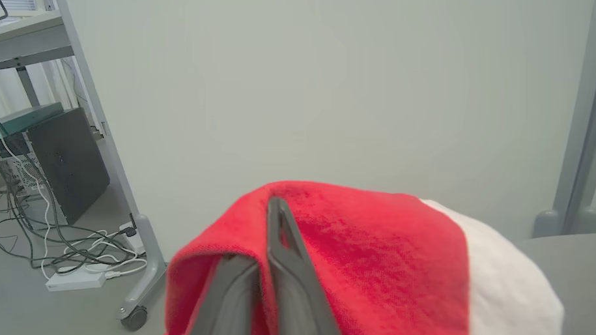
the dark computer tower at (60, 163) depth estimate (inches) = 54
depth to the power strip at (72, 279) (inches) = 38
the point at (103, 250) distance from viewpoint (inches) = 44
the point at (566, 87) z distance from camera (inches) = 24
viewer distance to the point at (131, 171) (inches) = 31
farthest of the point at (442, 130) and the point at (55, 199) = point at (55, 199)
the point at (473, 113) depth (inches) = 25
